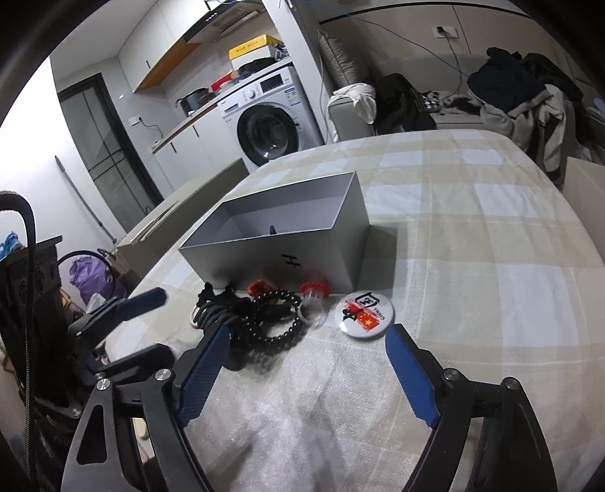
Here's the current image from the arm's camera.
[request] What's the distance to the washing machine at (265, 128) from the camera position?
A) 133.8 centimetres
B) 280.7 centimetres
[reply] A
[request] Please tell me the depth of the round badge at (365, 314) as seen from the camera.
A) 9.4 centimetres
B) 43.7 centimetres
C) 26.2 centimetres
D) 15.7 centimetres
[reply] D
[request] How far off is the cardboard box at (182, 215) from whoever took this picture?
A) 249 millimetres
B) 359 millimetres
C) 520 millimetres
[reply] C
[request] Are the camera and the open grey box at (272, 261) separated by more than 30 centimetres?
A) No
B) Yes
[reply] A
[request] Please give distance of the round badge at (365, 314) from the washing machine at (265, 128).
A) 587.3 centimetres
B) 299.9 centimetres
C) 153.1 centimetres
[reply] C
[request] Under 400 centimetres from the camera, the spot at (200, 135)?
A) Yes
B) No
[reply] A
